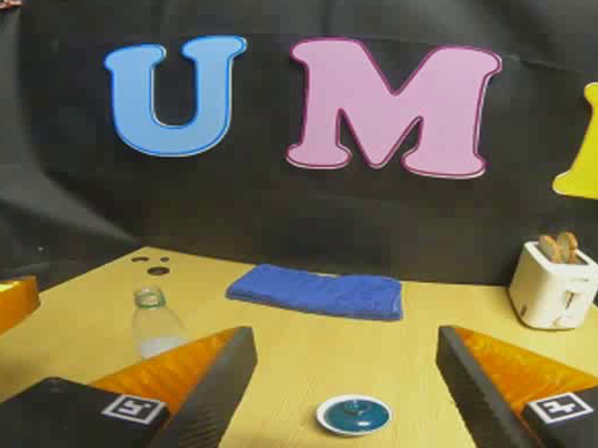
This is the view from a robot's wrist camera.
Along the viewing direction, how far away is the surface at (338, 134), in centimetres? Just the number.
66
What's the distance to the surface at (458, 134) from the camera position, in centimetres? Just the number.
61
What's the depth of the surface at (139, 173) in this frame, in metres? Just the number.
0.80
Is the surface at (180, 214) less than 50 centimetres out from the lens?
No.
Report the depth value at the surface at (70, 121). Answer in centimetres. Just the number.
74
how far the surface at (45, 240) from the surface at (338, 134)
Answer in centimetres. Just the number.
82
